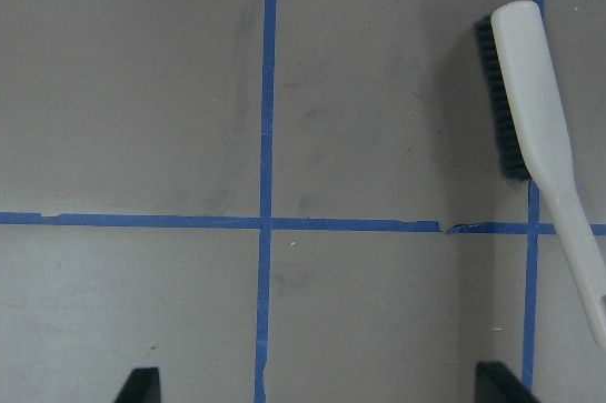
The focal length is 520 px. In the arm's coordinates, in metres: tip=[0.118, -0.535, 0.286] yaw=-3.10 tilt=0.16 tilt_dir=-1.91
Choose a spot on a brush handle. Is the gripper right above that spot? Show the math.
Brush handle: at (604, 314)
Going straight down, the gripper lands at: (274, 275)
Offset right in the picture ~ 0.233 m
Offset up in the picture ~ -0.025 m
Picture right, in the arm's axes = (cos(yaw), sin(yaw)) = (cos(-3.10), sin(-3.10)) = (-0.999, -0.042)
Picture up, in the arm's axes = (-sin(yaw), cos(yaw)) = (0.042, -0.999)
Move = offset right * picture right + offset up * picture up = 0.233 * (-0.999, -0.042) + (-0.025) * (0.042, -0.999) = (-0.234, 0.015) m
Goal = tip + move = (0.118, -0.535) + (-0.234, 0.015) = (-0.116, -0.520) m
Length of the move = sqrt((-0.234)**2 + 0.015**2) = 0.234 m
Lined up (within 0.02 m)? 0.234 >= 0.02, so no
